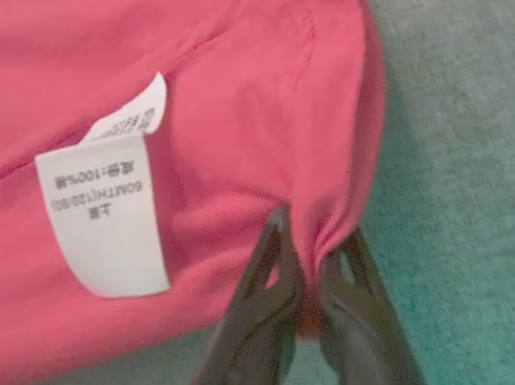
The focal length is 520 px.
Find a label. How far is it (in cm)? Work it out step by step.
Location: (94, 175)
Endpoints: (42, 187), (152, 185)
Span in the image = sqrt((152 - 42)^2 + (187 - 185)^2) = 110 px
True span: about 2.4 cm
Distance = focal length * true span / span in the image = 520 * 2.4 / 110 = 11.3 cm
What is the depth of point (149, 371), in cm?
13.9
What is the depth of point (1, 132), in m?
0.18
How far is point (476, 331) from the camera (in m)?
0.12
